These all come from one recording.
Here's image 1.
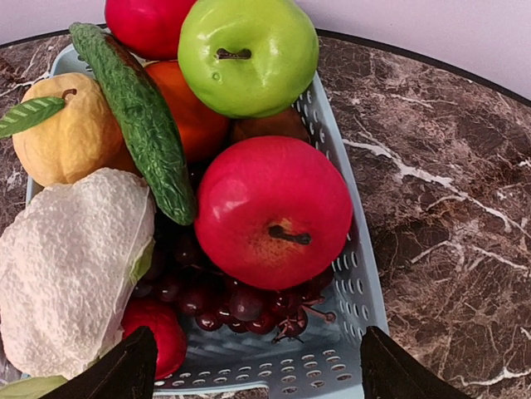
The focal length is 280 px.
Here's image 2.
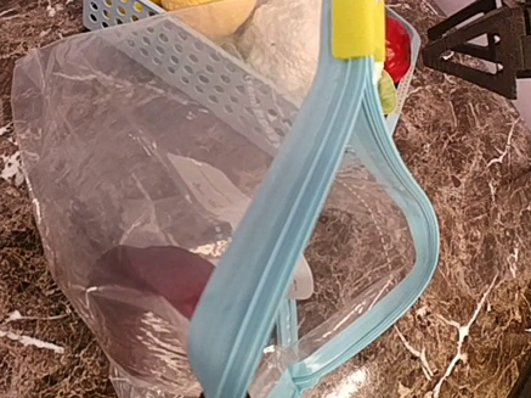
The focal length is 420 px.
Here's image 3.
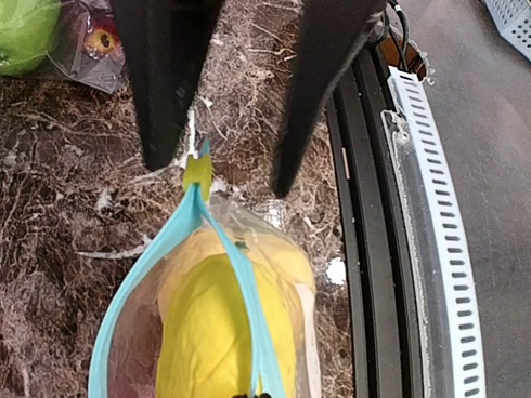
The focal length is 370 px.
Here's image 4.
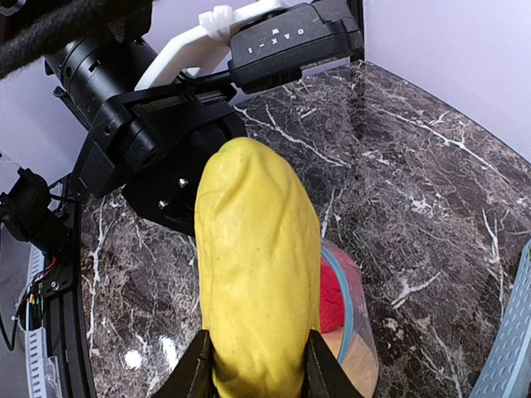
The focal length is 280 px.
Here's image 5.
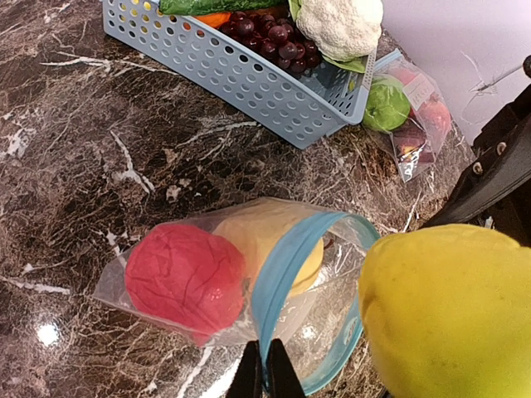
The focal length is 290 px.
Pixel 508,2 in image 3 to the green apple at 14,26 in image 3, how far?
0.69 m.
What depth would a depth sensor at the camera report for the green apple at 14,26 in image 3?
0.20 m.
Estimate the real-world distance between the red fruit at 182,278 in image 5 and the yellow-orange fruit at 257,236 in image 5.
0.06 m.
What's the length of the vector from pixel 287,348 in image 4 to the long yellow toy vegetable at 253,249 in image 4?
0.03 m.
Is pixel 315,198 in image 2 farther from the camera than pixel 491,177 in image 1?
No.
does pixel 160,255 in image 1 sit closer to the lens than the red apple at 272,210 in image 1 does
No.
